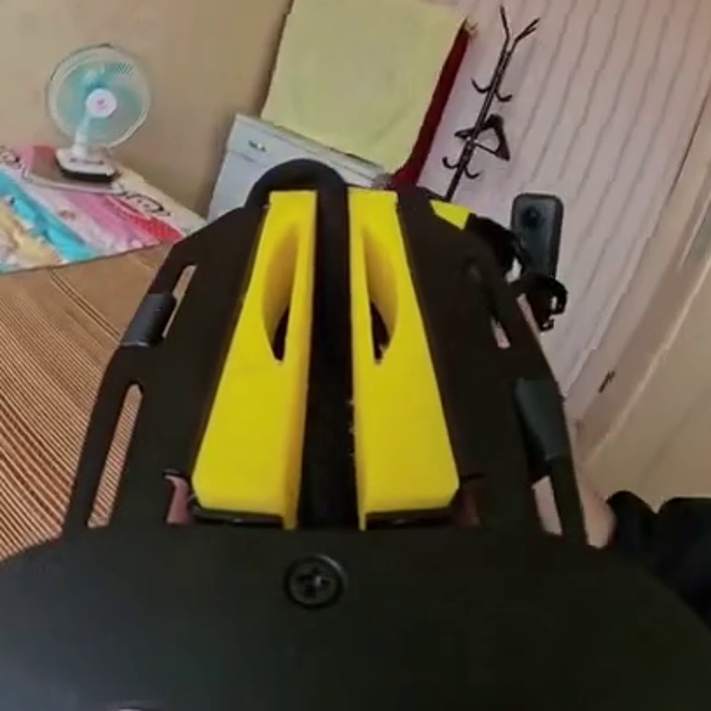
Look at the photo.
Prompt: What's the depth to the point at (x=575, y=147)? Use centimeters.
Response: about 255.1 cm

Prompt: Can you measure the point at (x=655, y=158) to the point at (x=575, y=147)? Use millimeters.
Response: about 498 mm

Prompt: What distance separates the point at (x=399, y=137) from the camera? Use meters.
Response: about 2.599 m

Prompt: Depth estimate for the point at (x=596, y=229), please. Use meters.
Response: about 2.706 m

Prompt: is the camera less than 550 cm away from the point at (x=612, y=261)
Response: yes

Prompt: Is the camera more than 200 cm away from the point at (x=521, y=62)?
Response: yes

